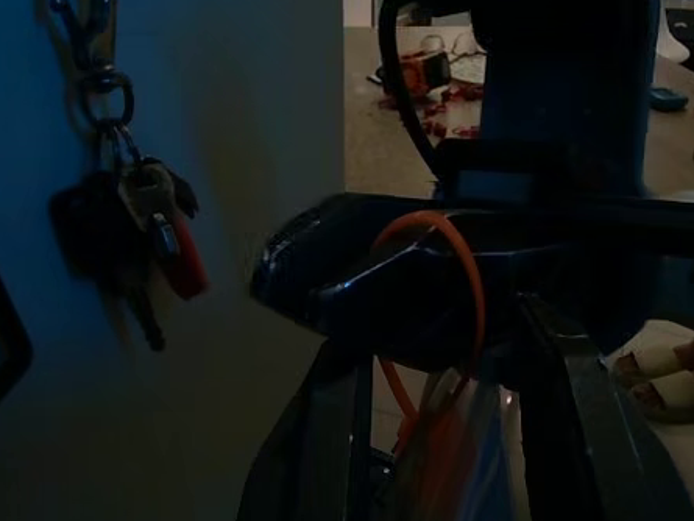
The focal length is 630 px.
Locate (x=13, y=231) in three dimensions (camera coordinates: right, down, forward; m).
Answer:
(-0.110, -0.009, 0.211)

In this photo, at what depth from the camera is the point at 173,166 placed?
0.890 ft

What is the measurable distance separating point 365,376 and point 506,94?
12.5 centimetres

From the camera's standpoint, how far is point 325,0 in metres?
0.361

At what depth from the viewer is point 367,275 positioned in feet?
0.286

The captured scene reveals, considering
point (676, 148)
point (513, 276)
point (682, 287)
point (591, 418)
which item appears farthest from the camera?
point (676, 148)

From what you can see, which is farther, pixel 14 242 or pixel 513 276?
pixel 14 242

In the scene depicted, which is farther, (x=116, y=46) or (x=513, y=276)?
(x=116, y=46)

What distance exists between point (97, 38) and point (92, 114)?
2.6cm

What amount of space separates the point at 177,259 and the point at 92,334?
0.150 ft

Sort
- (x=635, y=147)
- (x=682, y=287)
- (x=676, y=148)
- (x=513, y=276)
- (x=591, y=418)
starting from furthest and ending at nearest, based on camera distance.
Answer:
(x=676, y=148), (x=682, y=287), (x=635, y=147), (x=513, y=276), (x=591, y=418)

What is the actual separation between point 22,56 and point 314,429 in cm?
18.0

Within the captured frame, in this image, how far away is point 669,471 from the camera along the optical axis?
0.226 feet

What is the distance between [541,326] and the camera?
0.294 ft

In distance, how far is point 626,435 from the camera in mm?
72

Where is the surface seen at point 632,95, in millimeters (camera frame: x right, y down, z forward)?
(76, -44, 159)

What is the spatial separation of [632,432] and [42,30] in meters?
0.212

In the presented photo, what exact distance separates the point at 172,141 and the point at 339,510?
226 millimetres

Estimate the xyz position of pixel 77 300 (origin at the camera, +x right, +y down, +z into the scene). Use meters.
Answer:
(-0.101, 0.015, 0.239)

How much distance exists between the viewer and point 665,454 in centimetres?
7.1

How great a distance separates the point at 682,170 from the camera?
689 mm

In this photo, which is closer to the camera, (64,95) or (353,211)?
(353,211)

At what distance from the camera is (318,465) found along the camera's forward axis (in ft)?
0.242
